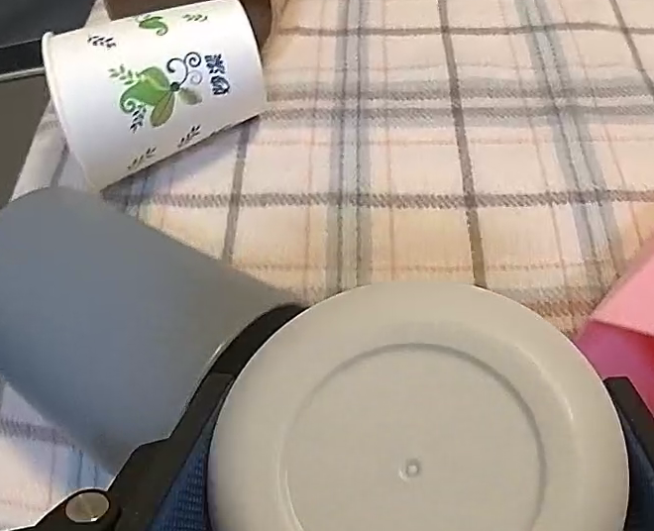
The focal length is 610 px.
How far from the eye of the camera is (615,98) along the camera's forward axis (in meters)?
0.240

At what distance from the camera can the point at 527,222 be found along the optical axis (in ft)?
0.711

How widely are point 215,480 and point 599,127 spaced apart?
0.215 metres

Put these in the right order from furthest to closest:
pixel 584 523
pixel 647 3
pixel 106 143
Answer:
pixel 647 3, pixel 106 143, pixel 584 523

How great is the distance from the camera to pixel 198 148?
260 millimetres

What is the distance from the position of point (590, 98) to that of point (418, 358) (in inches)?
7.92

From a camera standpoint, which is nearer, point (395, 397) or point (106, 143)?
point (395, 397)

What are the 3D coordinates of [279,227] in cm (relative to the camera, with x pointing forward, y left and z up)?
(23.3, 1.8, 1.4)

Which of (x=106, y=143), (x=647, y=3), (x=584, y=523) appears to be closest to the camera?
(x=584, y=523)

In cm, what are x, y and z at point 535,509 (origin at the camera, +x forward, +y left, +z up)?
(7.8, -2.8, -3.5)

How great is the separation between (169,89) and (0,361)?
115 mm

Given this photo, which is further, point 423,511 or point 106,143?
point 106,143

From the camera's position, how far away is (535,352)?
0.288ft

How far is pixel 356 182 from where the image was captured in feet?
0.780

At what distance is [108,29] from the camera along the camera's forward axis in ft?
0.703

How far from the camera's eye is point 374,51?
27.6 cm

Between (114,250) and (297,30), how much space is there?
0.590 ft

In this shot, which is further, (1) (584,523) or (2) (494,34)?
(2) (494,34)

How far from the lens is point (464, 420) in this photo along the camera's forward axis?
0.085 m

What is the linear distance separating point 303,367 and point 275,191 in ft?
0.514

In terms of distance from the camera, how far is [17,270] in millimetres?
159

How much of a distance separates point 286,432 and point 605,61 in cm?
24.3

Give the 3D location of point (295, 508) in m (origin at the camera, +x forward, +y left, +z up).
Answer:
(0.083, 0.005, -0.035)
